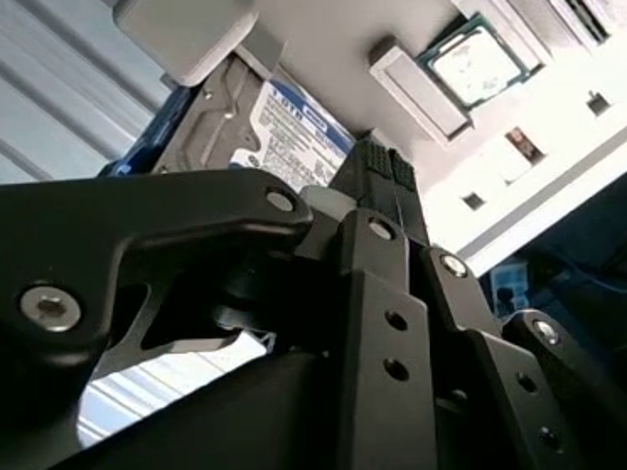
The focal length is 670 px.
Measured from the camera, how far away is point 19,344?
0.07 meters

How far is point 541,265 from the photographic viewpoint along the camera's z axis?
131.0cm

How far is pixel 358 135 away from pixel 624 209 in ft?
3.47

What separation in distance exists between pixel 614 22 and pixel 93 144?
26.2 cm

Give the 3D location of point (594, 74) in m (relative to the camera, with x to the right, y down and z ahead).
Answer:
(0.136, -0.078, 0.319)

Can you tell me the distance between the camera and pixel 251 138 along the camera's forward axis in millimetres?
249

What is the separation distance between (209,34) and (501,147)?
0.21 m

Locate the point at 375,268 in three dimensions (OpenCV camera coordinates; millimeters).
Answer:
(10, 6, 111)

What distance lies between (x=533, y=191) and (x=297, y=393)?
0.995 feet

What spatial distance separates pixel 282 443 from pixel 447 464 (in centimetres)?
2.2

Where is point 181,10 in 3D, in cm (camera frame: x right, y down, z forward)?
(-3.4, -5.8, 17.3)

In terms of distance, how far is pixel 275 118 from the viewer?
0.903 ft

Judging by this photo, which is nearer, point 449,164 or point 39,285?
point 39,285

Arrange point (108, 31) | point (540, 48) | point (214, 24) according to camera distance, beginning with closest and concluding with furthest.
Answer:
point (214, 24) < point (540, 48) < point (108, 31)

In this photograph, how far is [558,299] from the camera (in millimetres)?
1344

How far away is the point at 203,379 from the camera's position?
452 millimetres

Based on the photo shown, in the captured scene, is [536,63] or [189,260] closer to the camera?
[189,260]

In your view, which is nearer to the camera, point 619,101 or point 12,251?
point 12,251

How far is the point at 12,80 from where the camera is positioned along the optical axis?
0.34 metres

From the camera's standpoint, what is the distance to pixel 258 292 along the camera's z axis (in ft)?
0.38

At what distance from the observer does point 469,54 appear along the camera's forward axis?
30.0 cm

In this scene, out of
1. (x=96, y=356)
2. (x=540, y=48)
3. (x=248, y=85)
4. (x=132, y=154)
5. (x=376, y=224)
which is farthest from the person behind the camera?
(x=540, y=48)
